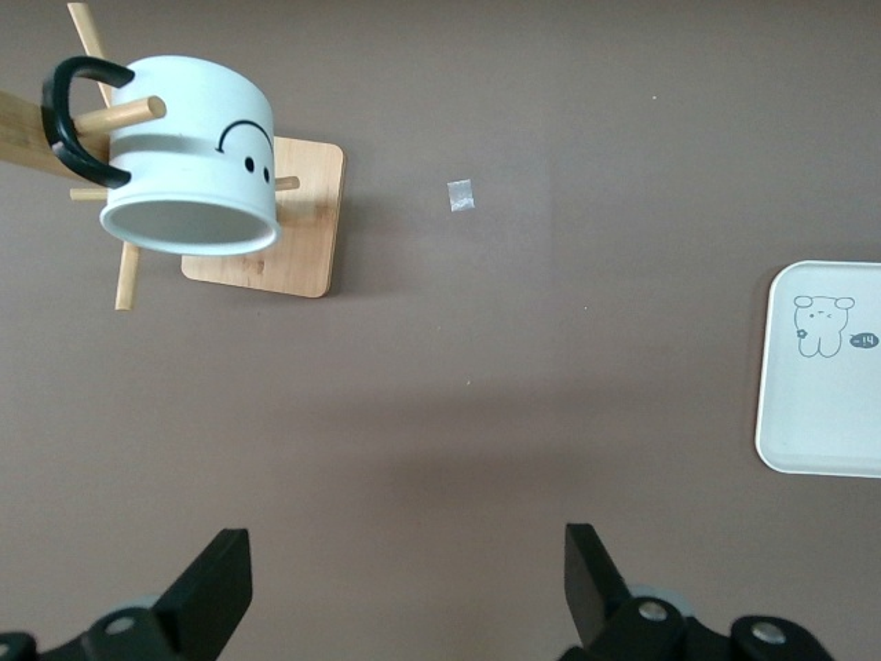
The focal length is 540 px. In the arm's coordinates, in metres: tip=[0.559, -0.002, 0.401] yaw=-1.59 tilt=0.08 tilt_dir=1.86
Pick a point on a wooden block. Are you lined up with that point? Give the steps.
Wooden block: at (295, 267)
Spot straight below the gripper: (464, 351)
Gap right in the image ≈ -0.177 m
Gap up in the image ≈ 0.093 m
Image right, in the arm's axes = (cos(yaw), sin(yaw)) = (cos(-1.59), sin(-1.59)) = (-0.019, -1.000)
Image up, in the arm's axes = (-sin(yaw), cos(yaw)) = (1.000, -0.019)
Move = gap right × image right + gap up × image up = -0.177 × (-0.019, -1.000) + 0.093 × (1.000, -0.019) = (0.096, 0.175) m
Target = tip + move = (0.559, -0.002) + (0.096, 0.175) = (0.655, 0.173) m
Distance to move = √(0.096² + 0.175²) = 0.200 m
Lined up (within 0.02 m)? 0.200 ≥ 0.02, so no
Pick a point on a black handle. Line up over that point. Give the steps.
Black handle: at (59, 130)
Spot straight below the gripper: (464, 351)
Gap right in the image ≈ -0.171 m
Gap up in the image ≈ 0.151 m
Image right, in the arm's axes = (cos(yaw), sin(yaw)) = (cos(-1.59), sin(-1.59)) = (-0.019, -1.000)
Image up, in the arm's axes = (-sin(yaw), cos(yaw)) = (1.000, -0.019)
Move = gap right × image right + gap up × image up = -0.171 × (-0.019, -1.000) + 0.151 × (1.000, -0.019) = (0.154, 0.168) m
Target = tip + move = (0.559, -0.002) + (0.154, 0.168) = (0.713, 0.166) m
Distance to move = √(0.154² + 0.168²) = 0.228 m
Lined up already (within 0.02 m)? 0.228 ≥ 0.02, so no
